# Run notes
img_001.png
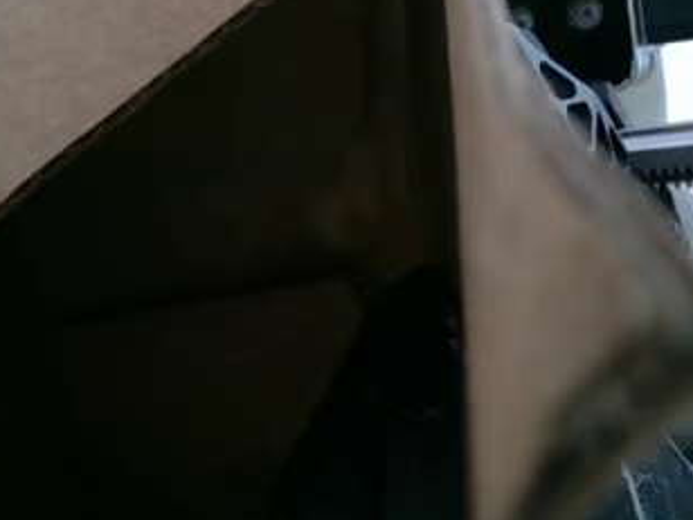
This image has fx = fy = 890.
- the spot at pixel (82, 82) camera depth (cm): 5.9
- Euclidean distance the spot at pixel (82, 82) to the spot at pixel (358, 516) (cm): 3.6
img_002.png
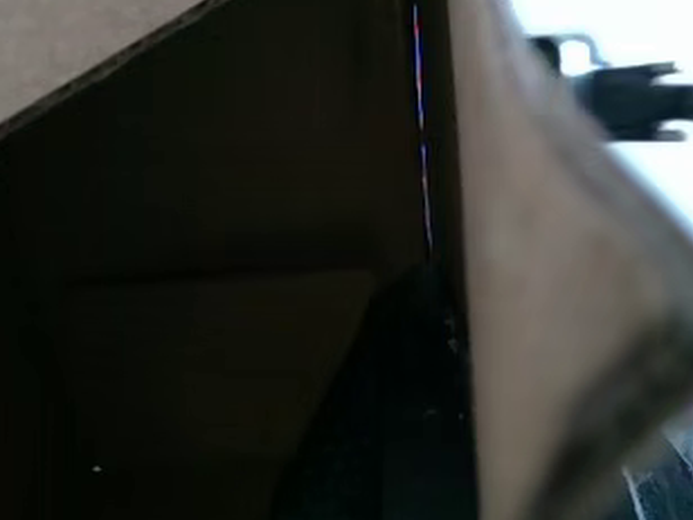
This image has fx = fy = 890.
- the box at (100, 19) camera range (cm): 5.3
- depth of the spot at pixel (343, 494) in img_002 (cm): 6.4
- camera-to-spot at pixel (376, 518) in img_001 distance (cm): 6.4
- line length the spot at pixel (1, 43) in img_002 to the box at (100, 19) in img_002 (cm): 0.6
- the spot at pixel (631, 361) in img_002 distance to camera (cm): 4.9
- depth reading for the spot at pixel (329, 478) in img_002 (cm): 6.5
